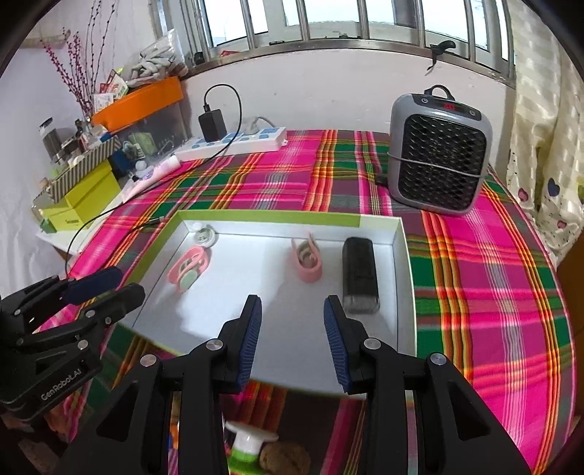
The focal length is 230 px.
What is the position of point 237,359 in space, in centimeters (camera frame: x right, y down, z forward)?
(-1.9, 4.2, 7.3)

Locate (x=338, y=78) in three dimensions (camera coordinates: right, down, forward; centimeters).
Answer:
(11.2, -39.1, 41.5)

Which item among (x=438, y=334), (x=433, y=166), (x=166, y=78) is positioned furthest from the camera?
(x=166, y=78)

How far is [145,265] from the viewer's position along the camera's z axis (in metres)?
0.19

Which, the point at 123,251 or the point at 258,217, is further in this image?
the point at 123,251

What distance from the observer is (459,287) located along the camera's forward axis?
0.16m

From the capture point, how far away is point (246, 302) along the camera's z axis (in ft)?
0.36

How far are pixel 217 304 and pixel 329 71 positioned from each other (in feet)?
1.74

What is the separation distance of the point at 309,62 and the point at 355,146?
0.850 feet

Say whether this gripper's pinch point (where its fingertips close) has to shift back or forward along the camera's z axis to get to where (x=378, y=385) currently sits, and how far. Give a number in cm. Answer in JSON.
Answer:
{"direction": "back", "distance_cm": 7.3}

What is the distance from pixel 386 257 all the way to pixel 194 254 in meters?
0.18

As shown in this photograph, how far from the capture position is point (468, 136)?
0.479ft

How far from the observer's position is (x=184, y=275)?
19.5 cm

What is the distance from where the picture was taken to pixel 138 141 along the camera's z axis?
441 millimetres

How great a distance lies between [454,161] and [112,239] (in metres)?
0.48

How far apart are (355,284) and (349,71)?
1.637 ft

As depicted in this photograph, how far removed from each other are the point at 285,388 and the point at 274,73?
0.61 m

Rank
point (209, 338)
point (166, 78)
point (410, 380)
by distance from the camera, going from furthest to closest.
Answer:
1. point (166, 78)
2. point (209, 338)
3. point (410, 380)

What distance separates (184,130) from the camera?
557 mm

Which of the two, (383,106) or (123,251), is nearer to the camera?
(123,251)

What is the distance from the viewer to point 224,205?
28.9 centimetres

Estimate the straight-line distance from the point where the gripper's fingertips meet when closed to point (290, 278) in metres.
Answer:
0.07

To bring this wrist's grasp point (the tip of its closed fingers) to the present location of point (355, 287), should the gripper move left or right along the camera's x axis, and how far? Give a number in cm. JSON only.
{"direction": "right", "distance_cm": 4.7}

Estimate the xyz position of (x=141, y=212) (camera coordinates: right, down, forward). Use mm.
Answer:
(-257, -57, 323)

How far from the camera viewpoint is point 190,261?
204mm

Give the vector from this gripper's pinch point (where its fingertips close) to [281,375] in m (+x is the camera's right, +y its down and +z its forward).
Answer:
(-0.007, 0.056, 0.011)
